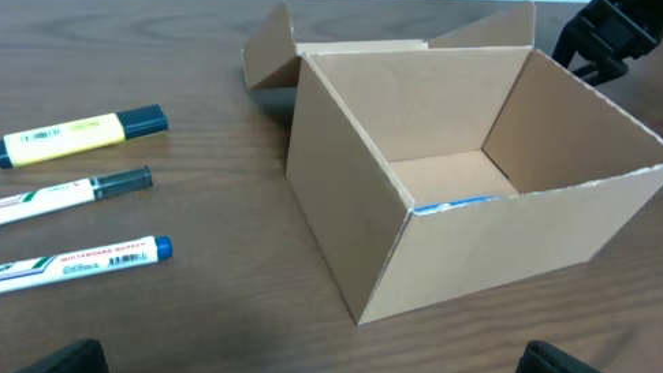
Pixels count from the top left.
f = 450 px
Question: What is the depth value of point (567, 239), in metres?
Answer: 0.277 metres

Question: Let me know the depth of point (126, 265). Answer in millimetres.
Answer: 245 millimetres

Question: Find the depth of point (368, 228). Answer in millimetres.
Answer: 223 millimetres

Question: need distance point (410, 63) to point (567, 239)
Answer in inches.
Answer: 6.0 inches

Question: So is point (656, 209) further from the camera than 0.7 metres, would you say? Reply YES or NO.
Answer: NO

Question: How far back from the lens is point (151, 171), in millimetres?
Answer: 314 millimetres

